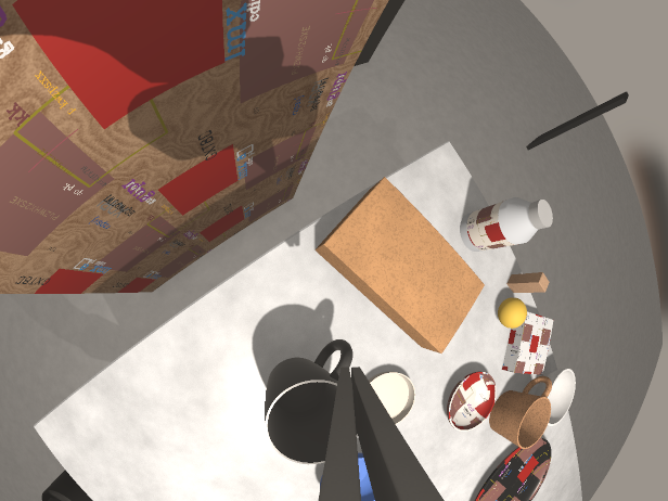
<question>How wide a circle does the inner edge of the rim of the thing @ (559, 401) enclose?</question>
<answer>3.6 in</answer>
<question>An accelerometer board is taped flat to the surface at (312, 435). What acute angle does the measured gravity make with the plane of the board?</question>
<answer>3 deg</answer>
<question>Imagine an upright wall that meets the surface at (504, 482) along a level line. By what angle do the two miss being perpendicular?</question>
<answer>0 deg</answer>
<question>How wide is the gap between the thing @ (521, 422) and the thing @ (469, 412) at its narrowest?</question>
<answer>1.0 in</answer>
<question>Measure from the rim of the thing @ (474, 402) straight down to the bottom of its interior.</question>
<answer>0.8 in</answer>
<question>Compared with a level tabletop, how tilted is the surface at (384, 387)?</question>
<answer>0 deg</answer>
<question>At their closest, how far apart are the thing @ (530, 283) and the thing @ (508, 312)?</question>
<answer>0.6 in</answer>
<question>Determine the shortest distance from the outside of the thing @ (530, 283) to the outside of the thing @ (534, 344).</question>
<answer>1.0 in</answer>
